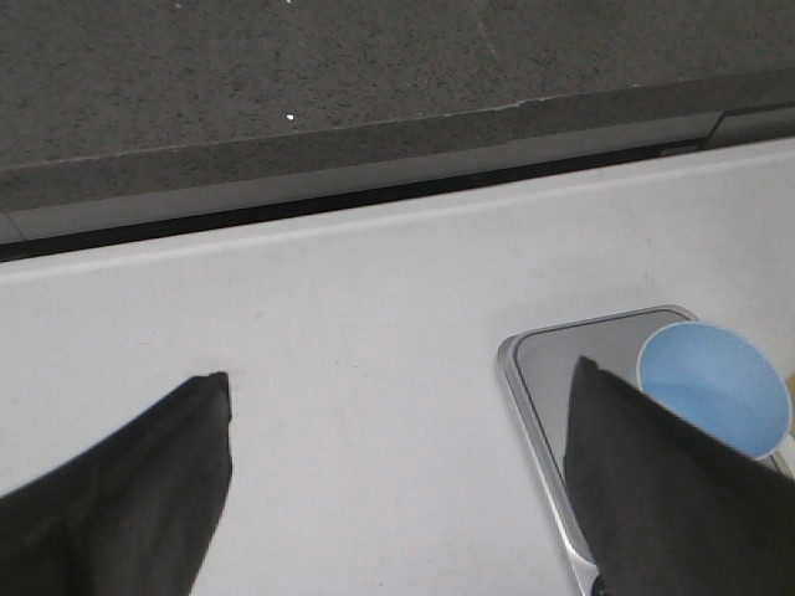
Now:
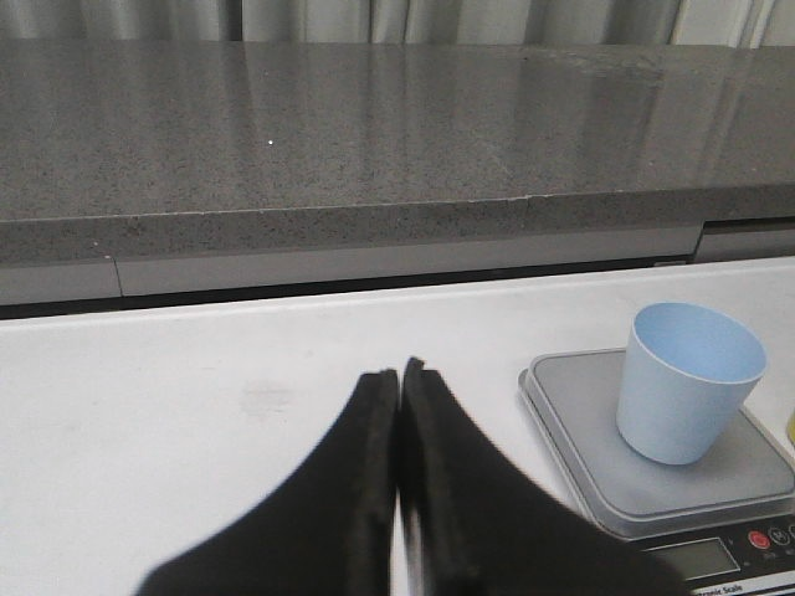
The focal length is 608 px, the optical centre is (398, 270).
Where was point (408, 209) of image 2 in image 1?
[366, 131]
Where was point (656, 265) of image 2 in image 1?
[663, 154]
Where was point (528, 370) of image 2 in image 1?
[508, 349]
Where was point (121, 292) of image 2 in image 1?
[22, 236]
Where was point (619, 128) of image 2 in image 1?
out of view
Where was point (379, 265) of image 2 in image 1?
[335, 185]
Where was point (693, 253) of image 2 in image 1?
[708, 137]
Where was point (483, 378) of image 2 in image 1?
[457, 340]
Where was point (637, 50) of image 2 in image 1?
out of view
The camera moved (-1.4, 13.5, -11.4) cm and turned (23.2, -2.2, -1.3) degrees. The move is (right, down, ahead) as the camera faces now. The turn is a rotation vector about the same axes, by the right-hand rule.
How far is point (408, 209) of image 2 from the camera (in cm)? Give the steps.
Same point in image 1: (366, 131)
Lens distortion: small
Without the rotation = (366, 131) rotated by (-23.2, 2.2, 1.3) degrees = (390, 380)
Parallax in y = 380 - 209 = 171 px
Pixels from centre = 380 - 270 = 110 px
Depth = (focal length · move down - pixels from centre · move ahead) / parallax = (608 · 13.5 - 110 · (-11.4)) / 171 = (8208 - (-1254)) / 171 = 9462 / 171 = 55.3 cm
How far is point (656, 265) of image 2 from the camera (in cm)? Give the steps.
Same point in image 1: (663, 154)
Lens distortion: small
Without the rotation = (663, 154) rotated by (-23.2, 2.2, 1.3) degrees = (693, 410)
Parallax in y = 410 - 265 = 145 px
Pixels from centre = 410 - 270 = 140 px
Depth = (focal length · move down - pixels from centre · move ahead) / parallax = (608 · 13.5 - 140 · (-11.4)) / 145 = (8208 - (-1596)) / 145 = 9804 / 145 = 67.6 cm
